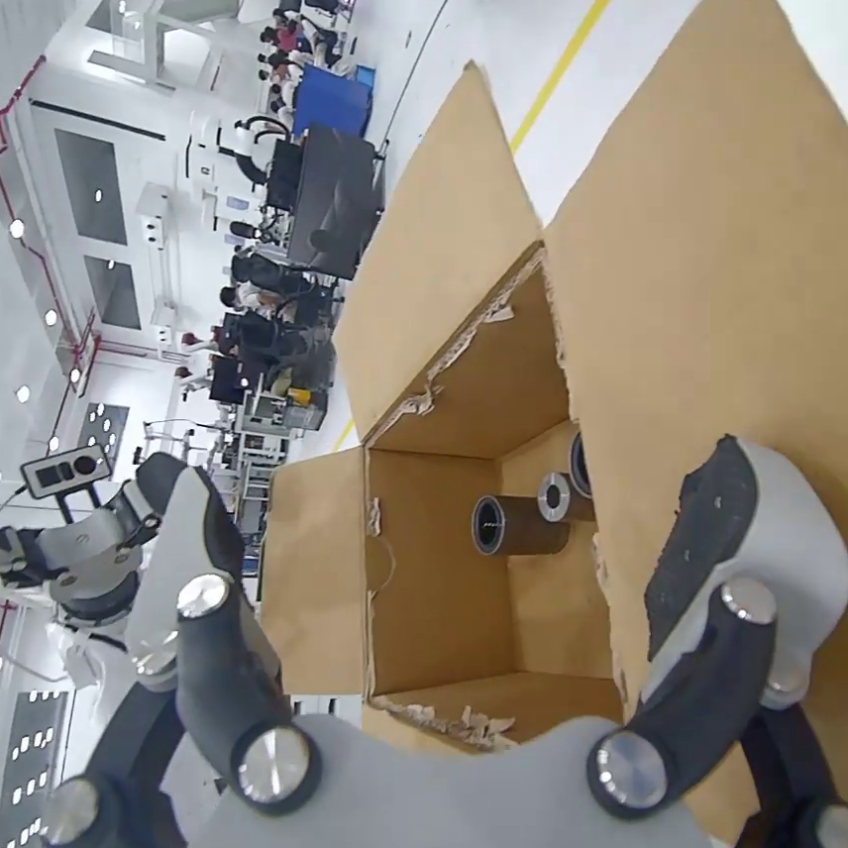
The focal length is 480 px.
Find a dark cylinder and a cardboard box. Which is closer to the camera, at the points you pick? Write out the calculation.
Dark cylinder: at (503, 524), depth ≈ 38.5 cm
Cardboard box: at (728, 269), depth ≈ 12.5 cm
Depths: 12.5 < 38.5
Closer: cardboard box
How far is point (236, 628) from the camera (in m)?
0.076
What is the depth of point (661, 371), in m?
0.148
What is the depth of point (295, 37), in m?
4.402
